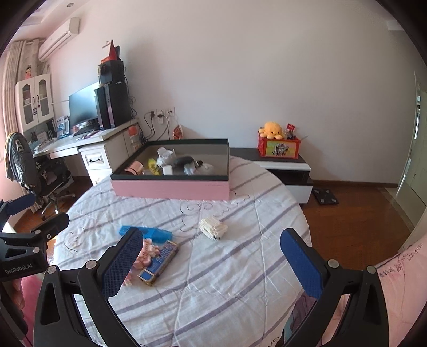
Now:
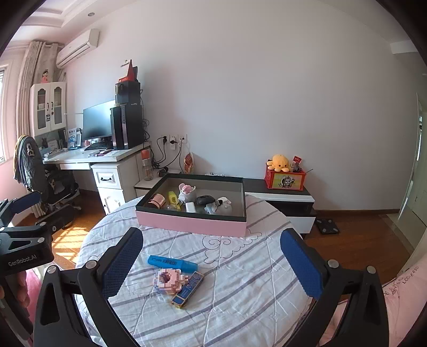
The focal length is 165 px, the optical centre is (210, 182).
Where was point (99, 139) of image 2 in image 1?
[86, 123]
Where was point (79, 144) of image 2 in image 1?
[67, 131]
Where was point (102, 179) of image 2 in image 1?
[91, 161]
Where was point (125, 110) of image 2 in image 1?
[109, 89]
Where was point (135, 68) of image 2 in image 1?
[117, 47]
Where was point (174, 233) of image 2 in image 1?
[151, 201]
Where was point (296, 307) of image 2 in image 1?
[293, 285]
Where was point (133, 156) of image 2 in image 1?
[121, 133]
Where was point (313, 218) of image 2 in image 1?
[311, 187]
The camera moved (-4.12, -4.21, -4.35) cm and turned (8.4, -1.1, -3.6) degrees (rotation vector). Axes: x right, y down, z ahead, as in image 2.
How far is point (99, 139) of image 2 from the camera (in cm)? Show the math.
Match in image 1: (86, 123)
Lens distortion: too large to triangulate
Depth by eye: about 150.9 cm
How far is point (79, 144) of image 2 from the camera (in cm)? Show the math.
Match in image 1: (67, 131)
Lens distortion: too large to triangulate
Depth by eye: about 157.4 cm
